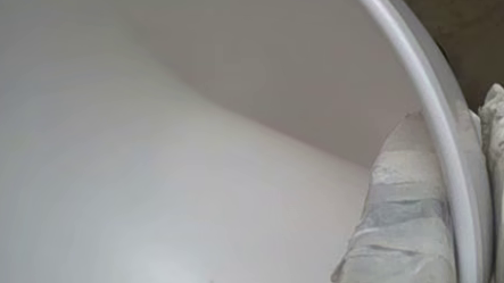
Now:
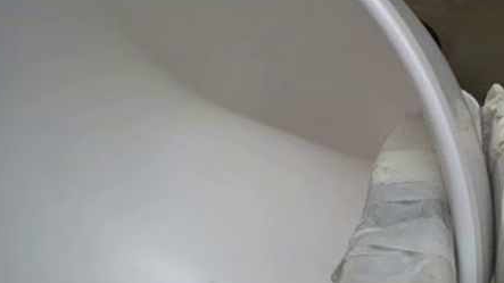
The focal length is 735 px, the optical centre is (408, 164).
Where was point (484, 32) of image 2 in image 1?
[493, 50]
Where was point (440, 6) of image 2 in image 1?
[449, 21]
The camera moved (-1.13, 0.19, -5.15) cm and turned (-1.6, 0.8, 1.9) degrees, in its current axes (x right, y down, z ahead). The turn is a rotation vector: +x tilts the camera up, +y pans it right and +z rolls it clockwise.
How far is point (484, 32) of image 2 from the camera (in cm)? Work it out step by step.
Same point in image 1: (493, 50)
Lens distortion: small
Corrected for the turn = (493, 50) rotated by (1.6, -0.8, -1.9) degrees = (479, 26)
Disparity in y = 26 − 32 = -6 px, too small to triangulate
Depth by eye ≈ 112.5 cm
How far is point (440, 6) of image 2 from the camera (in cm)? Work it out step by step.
Same point in image 1: (449, 21)
Lens distortion: small
Corrected for the turn = (449, 21) rotated by (1.6, -0.8, -1.9) degrees = (434, -1)
Disparity in y = -1 − 6 = -7 px, too small to triangulate
Depth by eye ≈ 113.7 cm
